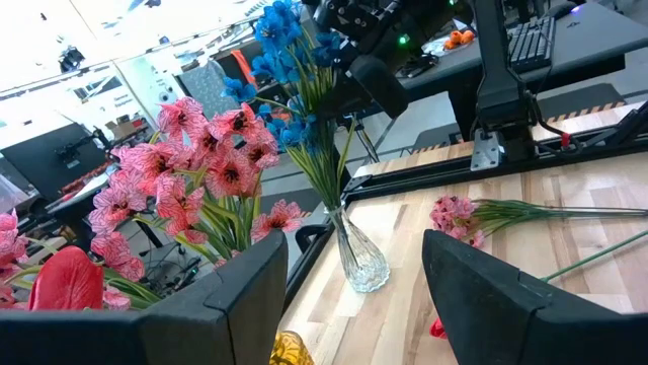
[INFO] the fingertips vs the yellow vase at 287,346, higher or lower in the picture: higher
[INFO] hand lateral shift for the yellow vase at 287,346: left by 5.6 centimetres
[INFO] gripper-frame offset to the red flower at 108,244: left by 17.0 centimetres, down by 6.6 centimetres, forward by 11.1 centimetres
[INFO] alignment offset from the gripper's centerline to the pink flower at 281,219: left by 3.9 centimetres, down by 3.6 centimetres
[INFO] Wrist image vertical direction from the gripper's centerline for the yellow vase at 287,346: down
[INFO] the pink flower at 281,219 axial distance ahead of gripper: 9.2 centimetres
